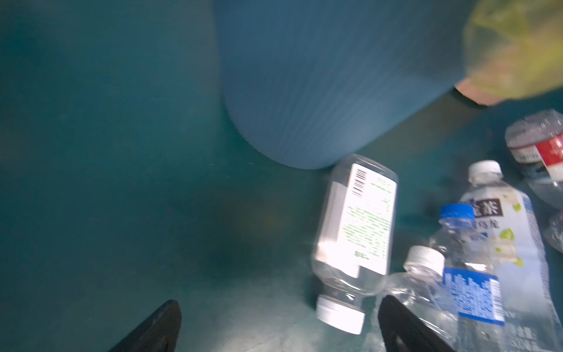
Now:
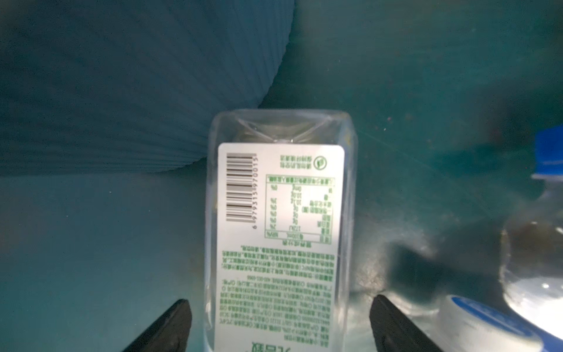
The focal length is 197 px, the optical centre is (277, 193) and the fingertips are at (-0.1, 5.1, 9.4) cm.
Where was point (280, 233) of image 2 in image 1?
[370, 206]
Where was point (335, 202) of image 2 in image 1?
[391, 200]
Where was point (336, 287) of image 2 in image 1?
[389, 234]
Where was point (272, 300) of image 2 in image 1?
[363, 234]
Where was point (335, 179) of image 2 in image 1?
[392, 193]
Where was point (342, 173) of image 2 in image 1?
[393, 192]
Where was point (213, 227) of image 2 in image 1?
[344, 194]
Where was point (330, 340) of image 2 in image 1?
[386, 256]
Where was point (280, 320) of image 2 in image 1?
[366, 243]
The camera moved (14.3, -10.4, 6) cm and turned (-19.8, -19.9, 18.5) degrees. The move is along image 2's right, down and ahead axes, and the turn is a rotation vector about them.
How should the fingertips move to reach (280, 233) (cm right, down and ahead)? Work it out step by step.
In image 1: (370, 206)
Lens distortion: small
With the camera's turn undone = (370, 206) rotated by (19.8, 19.9, -18.5) degrees = (473, 73)
Disparity in x = 473 - 280 = 193 px
Pixels from centre = 473 - 277 = 196 px
Depth = (focal length * move right - pixels from centre * move ahead) / disparity = (197 * 14.3 - 196 * 6) / 193 = (2817.1 - 1176) / 193 = 1641.1 / 193 = 8.5 cm
Right of the camera = (x - centre x) * depth / focal length = (280 - 277) * 8.5 / 197 = 0.1 cm
Down from the camera = (y - centre y) * depth / focal length = (233 - 193) * 8.5 / 197 = 1.7 cm
From the fingertips = (right, down, depth) - fingertips = (0.1, 1.7, 8.5) - (-0.1, 5.1, 9.4) = (0.2, -3.4, -0.9) cm
Between the fingers? no
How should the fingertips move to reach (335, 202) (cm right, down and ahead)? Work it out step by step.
In image 1: (391, 200)
Lens distortion: small
With the camera's turn undone = (391, 200) rotated by (19.8, 19.9, -18.5) degrees = (512, 49)
Disparity in x = 512 - 335 = 177 px
Pixels from centre = 512 - 277 = 235 px
Depth = (focal length * move right - pixels from centre * move ahead) / disparity = (197 * 14.3 - 235 * 6) / 177 = (2817.1 - 1410) / 177 = 1407.1 / 177 = 7.9 cm
Right of the camera = (x - centre x) * depth / focal length = (335 - 277) * 7.9 / 197 = 2.3 cm
Down from the camera = (y - centre y) * depth / focal length = (202 - 193) * 7.9 / 197 = 0.4 cm
From the fingertips = (right, down, depth) - fingertips = (2.3, 0.4, 7.9) - (-0.1, 5.1, 9.4) = (2.4, -4.7, -1.5) cm
Between the fingers? no
